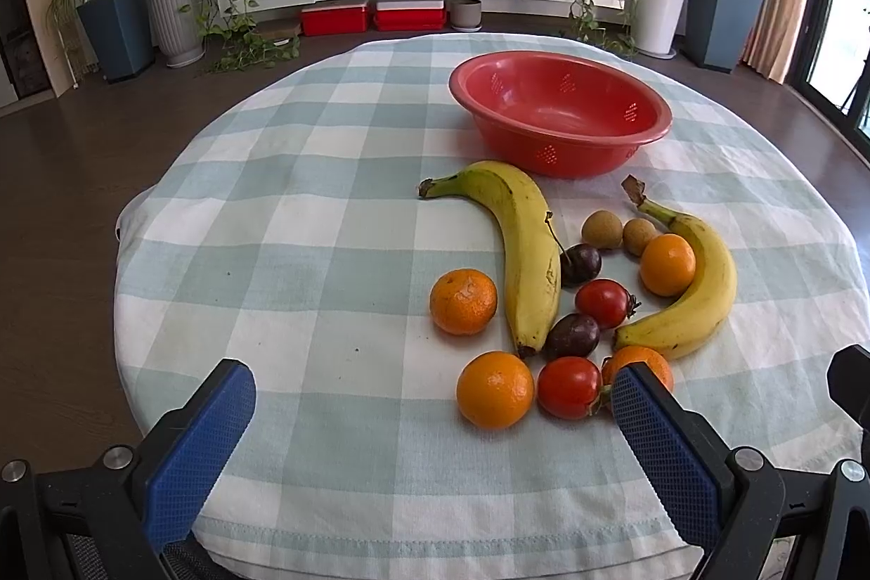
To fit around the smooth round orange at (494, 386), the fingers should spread four centimetres.
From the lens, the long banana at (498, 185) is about thirty centimetres away.
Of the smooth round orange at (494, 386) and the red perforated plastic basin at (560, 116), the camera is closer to the smooth round orange.
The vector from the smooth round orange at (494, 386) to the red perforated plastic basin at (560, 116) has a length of thirty-three centimetres.
